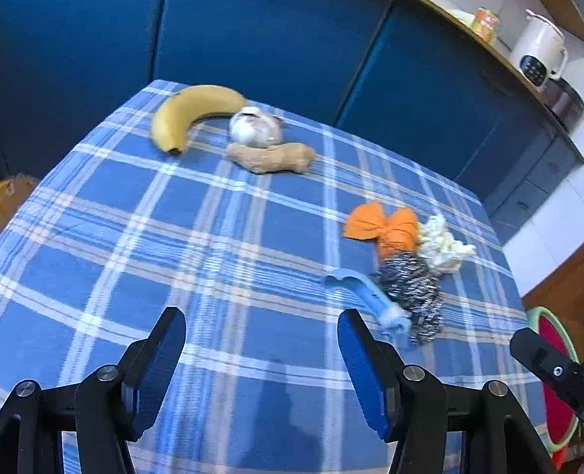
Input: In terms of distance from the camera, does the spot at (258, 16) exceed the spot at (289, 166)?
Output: Yes.
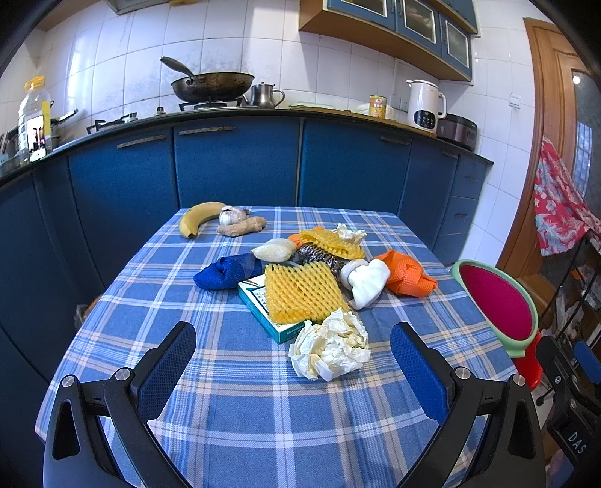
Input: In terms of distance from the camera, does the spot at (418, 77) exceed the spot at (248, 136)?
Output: Yes.
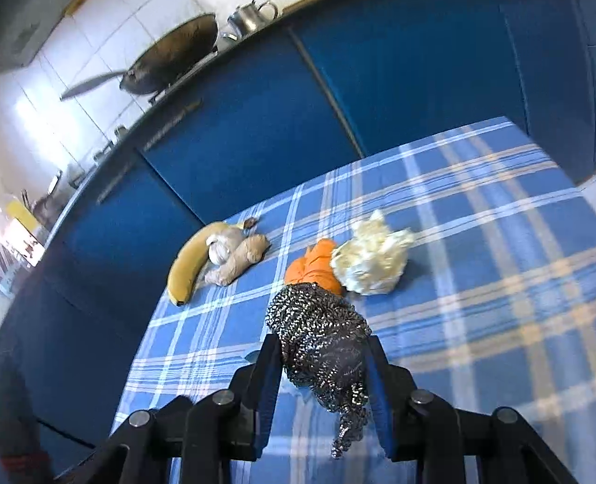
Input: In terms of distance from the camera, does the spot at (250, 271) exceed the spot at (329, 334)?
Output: Yes.
